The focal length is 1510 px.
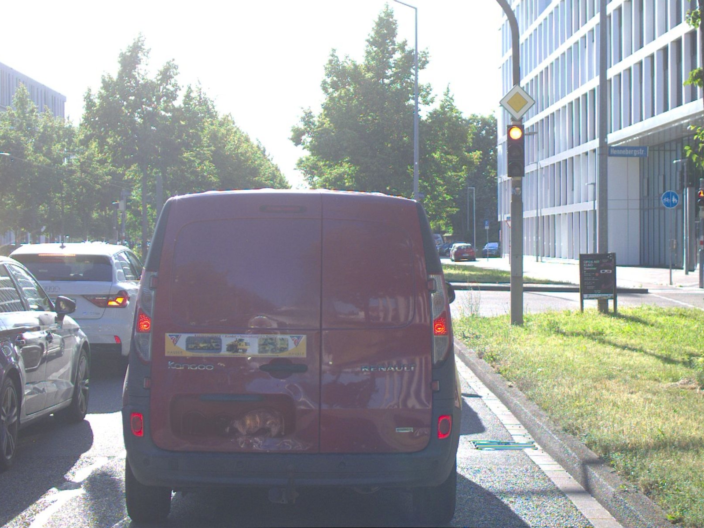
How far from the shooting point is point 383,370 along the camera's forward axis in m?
7.52

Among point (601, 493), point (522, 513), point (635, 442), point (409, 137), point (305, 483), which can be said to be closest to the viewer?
point (305, 483)

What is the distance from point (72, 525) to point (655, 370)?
966cm

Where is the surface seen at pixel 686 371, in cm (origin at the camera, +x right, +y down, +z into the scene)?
(362, 115, 1630)

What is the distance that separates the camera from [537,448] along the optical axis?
11.5 m

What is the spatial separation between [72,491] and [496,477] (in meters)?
2.77

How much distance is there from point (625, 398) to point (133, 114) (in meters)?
56.3

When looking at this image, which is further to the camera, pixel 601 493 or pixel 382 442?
pixel 601 493

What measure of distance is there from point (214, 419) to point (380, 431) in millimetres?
838

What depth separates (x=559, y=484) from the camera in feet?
32.3

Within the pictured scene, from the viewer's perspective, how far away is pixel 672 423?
11400mm

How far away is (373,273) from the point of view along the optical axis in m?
7.53

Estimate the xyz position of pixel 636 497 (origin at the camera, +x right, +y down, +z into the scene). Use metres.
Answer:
(1.61, 1.32, 8.54)

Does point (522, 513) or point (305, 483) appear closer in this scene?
point (305, 483)

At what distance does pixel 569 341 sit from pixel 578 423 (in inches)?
351

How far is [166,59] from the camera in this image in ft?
228

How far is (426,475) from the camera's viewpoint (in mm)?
7442

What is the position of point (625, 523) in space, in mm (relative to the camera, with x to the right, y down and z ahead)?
(1519, 1437, 8383)

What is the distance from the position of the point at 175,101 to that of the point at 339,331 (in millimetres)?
61334

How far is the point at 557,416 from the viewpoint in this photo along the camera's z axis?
12131mm

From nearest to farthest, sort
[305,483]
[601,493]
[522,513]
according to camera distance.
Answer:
[305,483], [522,513], [601,493]

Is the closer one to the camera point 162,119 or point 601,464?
point 601,464

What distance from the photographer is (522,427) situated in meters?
12.7
